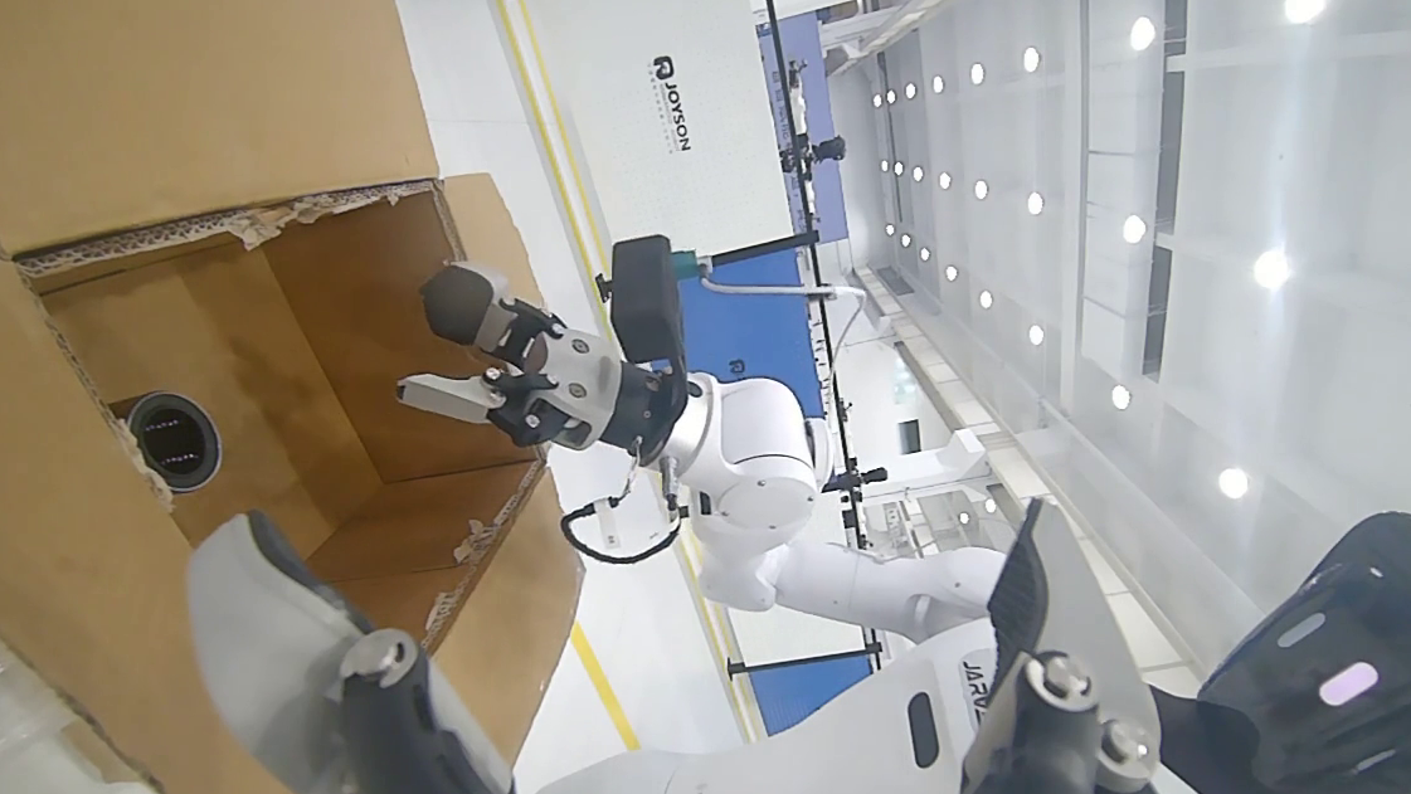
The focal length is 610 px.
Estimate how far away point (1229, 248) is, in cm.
432.6
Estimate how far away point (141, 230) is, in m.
0.199
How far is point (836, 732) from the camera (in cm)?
54.7
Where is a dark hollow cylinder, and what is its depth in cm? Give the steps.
Position in the image: (176, 437)
Endpoints: (154, 392), (201, 487)
Apparent size = sqrt((201 - 154)^2 + (487 - 392)^2) = 106 px
Real size: about 5.0 cm
Distance = focal length * real size / apparent size = 610 * 5.0 / 106 = 28.8 cm
